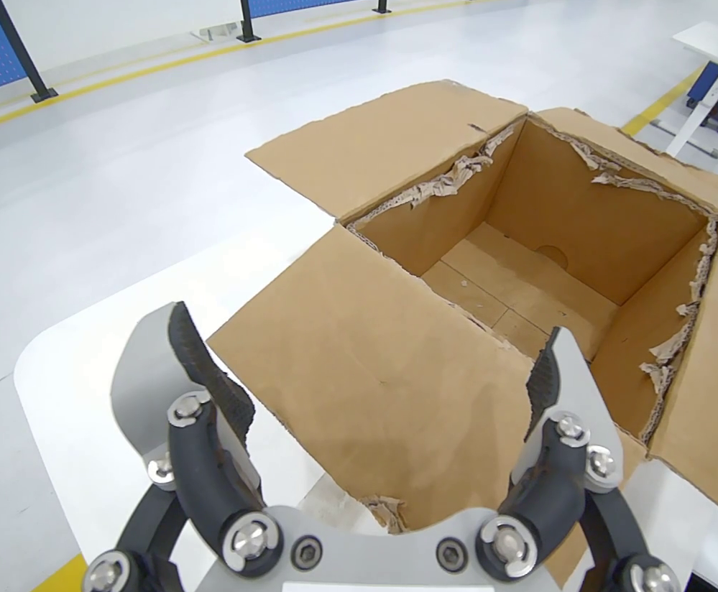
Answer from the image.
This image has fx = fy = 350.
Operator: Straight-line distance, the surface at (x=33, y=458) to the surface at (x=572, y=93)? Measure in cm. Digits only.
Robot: 344.2
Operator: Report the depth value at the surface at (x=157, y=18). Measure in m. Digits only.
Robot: 2.266
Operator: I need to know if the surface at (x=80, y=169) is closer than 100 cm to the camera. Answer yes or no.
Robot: No.
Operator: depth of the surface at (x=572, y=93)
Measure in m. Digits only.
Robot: 2.407
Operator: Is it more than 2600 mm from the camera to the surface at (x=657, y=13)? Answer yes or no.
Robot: Yes.
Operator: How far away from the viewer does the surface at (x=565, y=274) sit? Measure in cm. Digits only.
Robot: 45.6
